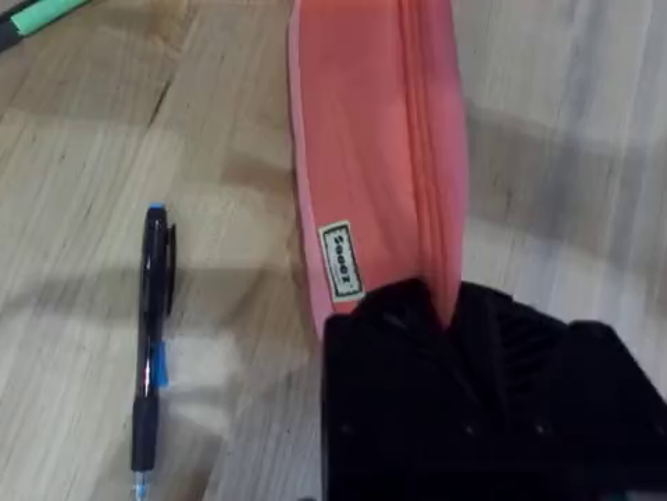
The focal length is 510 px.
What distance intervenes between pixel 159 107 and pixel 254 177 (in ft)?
0.21

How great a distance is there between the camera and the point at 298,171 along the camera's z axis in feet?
0.86

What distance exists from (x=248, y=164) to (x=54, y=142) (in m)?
0.10

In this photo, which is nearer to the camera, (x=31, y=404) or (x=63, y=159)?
(x=31, y=404)

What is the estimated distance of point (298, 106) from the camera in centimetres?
25.6

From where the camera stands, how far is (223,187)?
273 millimetres

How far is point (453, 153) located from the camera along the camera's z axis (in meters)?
0.20

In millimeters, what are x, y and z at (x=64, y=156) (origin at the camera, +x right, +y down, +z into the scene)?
(-139, -49, 257)

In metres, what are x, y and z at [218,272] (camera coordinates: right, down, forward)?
(-0.061, 0.011, 0.265)

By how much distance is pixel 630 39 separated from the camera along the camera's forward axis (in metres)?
0.36

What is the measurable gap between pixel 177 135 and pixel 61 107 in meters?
0.06

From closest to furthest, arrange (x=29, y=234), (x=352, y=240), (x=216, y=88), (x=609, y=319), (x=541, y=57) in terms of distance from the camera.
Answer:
(x=352, y=240)
(x=29, y=234)
(x=216, y=88)
(x=609, y=319)
(x=541, y=57)

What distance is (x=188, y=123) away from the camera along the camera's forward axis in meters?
0.28

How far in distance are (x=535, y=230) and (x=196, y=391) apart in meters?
0.22

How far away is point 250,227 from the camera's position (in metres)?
0.27

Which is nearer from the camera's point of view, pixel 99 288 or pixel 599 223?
pixel 99 288

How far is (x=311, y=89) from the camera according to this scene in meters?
0.23

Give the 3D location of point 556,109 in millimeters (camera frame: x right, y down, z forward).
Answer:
(143, -91, 333)

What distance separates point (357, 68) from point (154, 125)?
0.396 feet

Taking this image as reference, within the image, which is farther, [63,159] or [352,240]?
[63,159]

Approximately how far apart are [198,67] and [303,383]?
0.18 m

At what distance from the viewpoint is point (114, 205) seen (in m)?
0.26

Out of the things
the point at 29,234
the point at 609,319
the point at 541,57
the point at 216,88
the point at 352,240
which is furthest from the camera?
the point at 541,57
